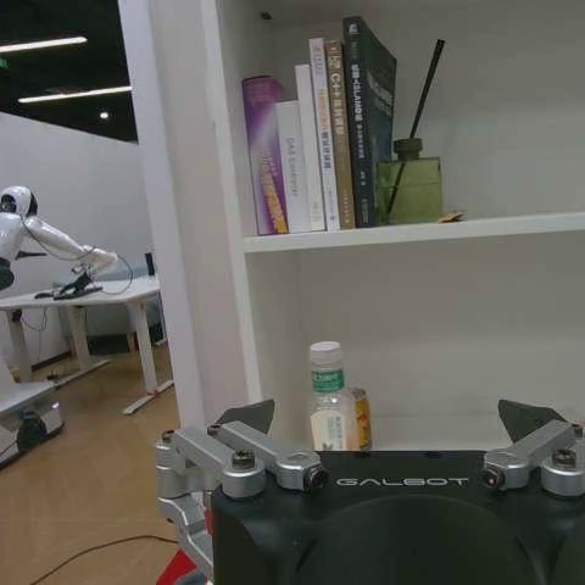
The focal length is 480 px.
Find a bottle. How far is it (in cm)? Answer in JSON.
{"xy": [332, 419], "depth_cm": 59.7}
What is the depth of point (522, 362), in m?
0.826
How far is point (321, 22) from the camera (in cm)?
75.8
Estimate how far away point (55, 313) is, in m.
4.168
